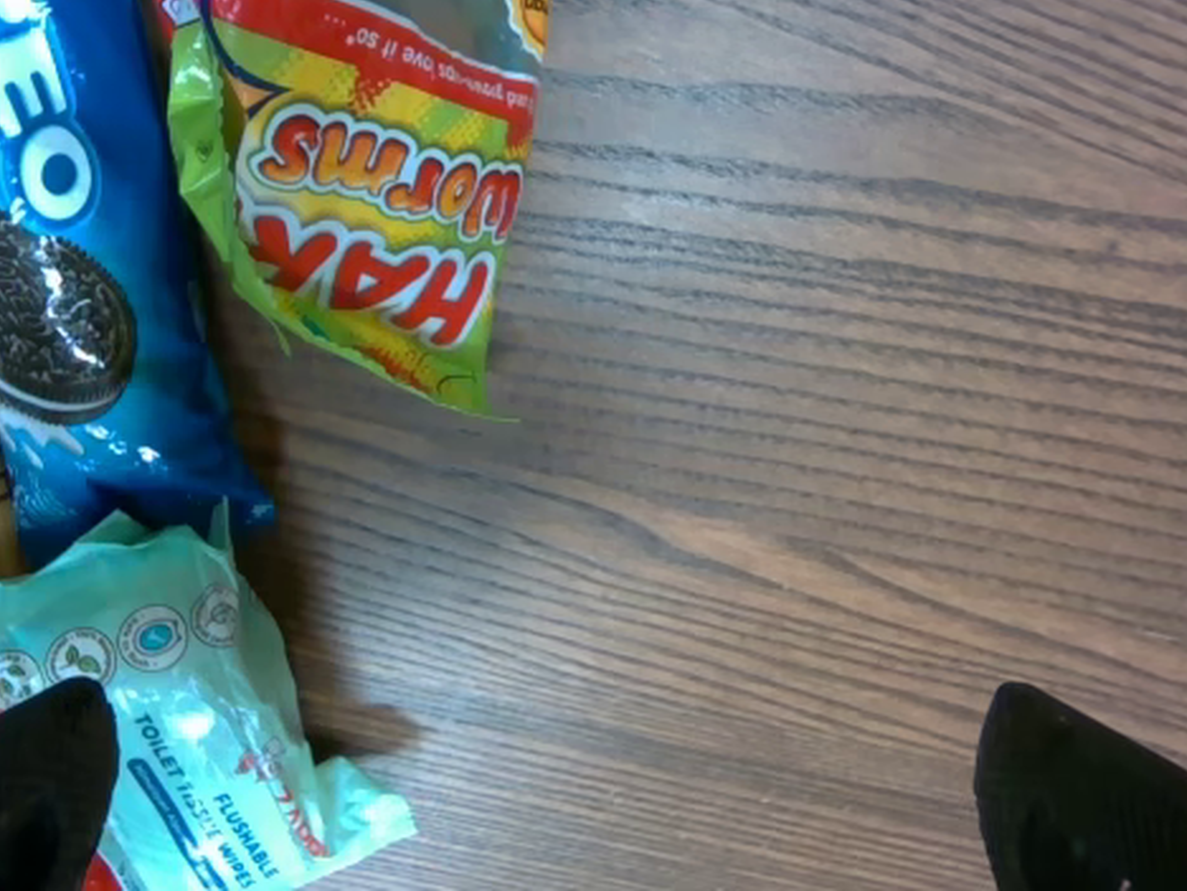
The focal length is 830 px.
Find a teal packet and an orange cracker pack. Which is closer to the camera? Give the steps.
Teal packet: pixel (140, 615), depth ≈ 17.7 cm
Orange cracker pack: pixel (356, 79), depth ≈ 13.5 cm
Depths: 13.5 < 17.7
Closer: orange cracker pack
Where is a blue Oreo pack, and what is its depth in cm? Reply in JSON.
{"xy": [21, 52], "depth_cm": 15.3}
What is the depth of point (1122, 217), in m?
0.213
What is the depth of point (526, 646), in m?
0.238
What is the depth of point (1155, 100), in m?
0.205
